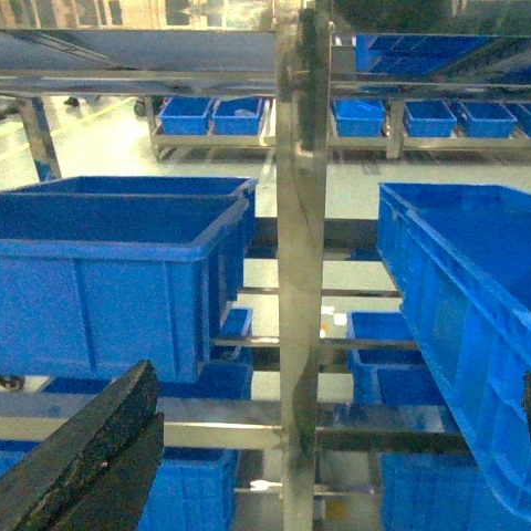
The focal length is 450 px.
From the fingertips, how far forward (along the gripper axis) is the rack post at (303, 278) (meters)?
About 0.254 metres
Looking at the image, is the rack post at (303, 278) situated on the gripper's left or right?
Left
